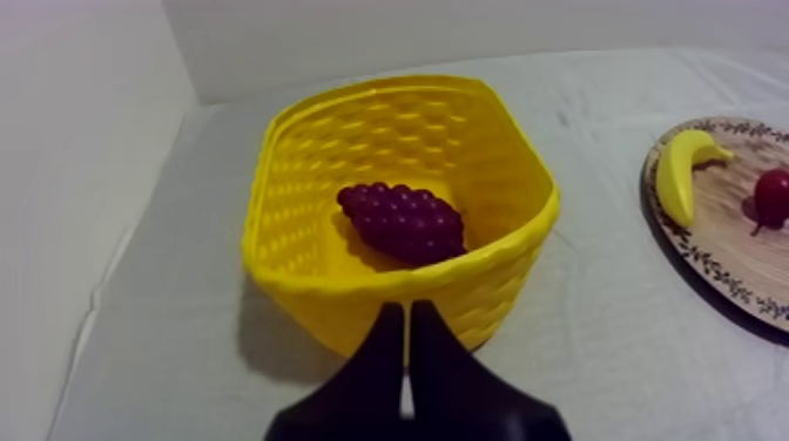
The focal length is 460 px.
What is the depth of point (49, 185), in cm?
35.3
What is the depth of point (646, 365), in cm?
27.4
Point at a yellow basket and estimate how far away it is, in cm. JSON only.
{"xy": [505, 270], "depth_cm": 23.9}
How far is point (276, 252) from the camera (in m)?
0.308
